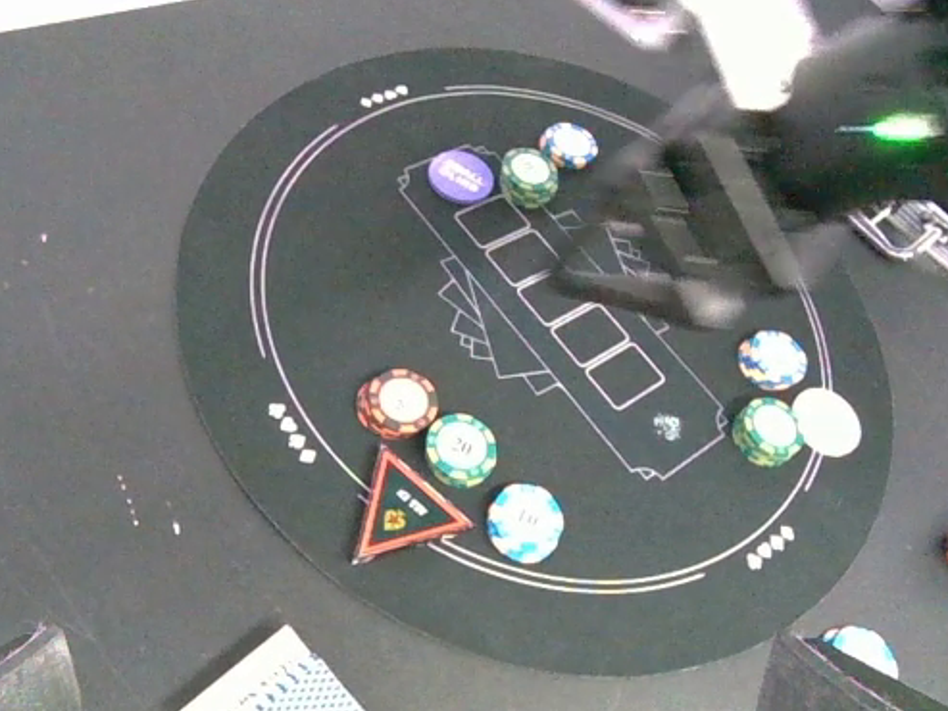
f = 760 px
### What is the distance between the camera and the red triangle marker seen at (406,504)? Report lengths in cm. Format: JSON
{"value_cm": 40.5}

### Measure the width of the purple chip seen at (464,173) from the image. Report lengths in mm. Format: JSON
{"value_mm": 46}

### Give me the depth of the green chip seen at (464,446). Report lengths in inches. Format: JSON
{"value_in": 16.7}

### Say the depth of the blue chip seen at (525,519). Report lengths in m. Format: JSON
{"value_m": 0.413}

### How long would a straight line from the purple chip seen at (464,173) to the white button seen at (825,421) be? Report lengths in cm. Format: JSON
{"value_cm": 29.5}

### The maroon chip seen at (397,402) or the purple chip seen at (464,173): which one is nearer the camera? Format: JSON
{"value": "maroon chip"}

